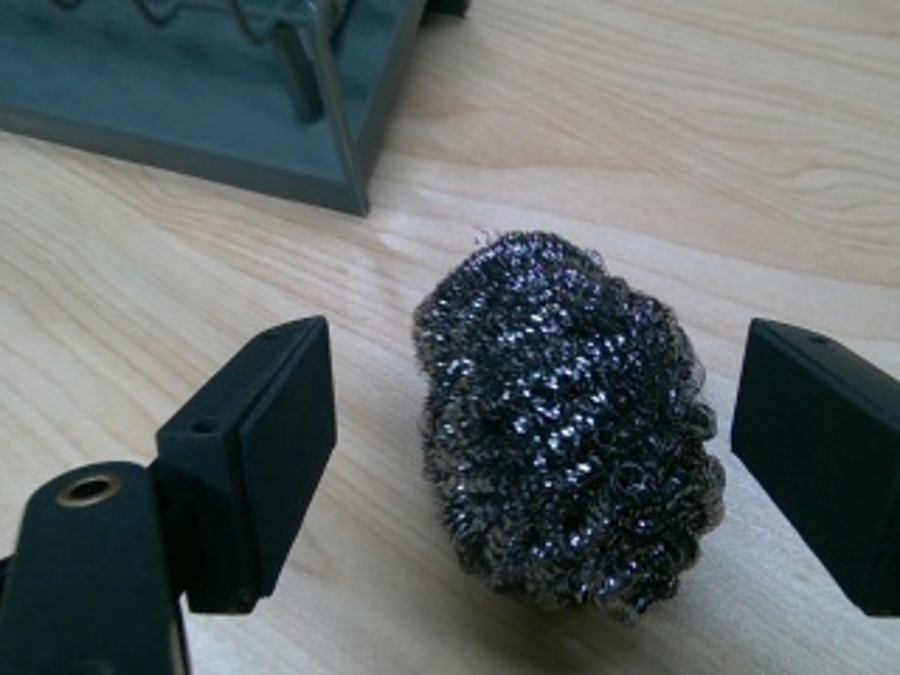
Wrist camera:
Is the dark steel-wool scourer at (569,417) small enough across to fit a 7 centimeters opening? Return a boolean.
True
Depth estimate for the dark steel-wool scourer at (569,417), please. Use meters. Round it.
0.09 meters.
